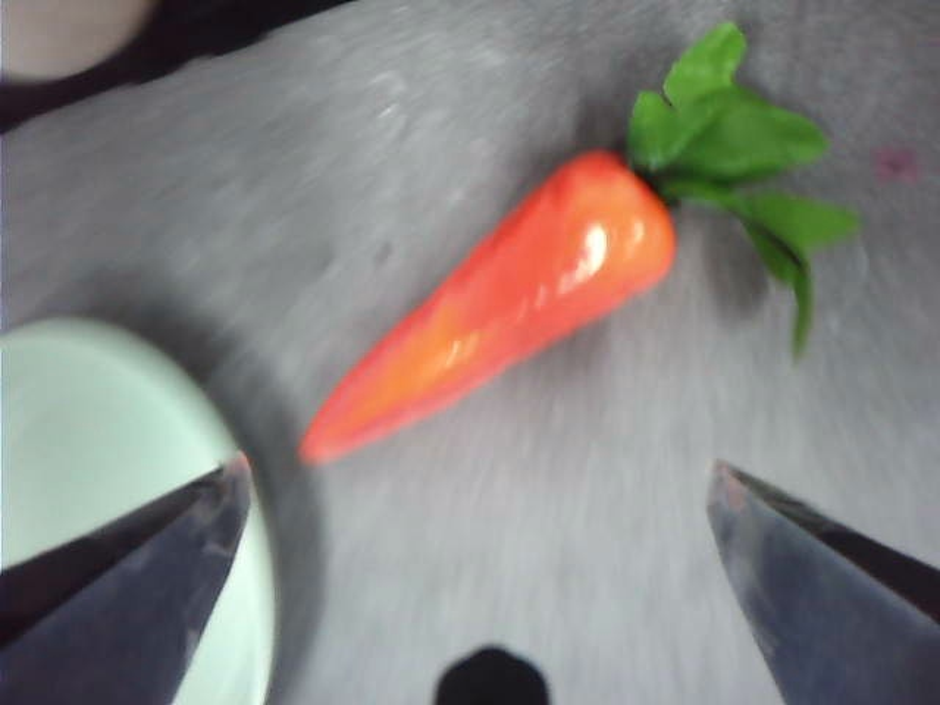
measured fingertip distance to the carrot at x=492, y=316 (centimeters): 6.9
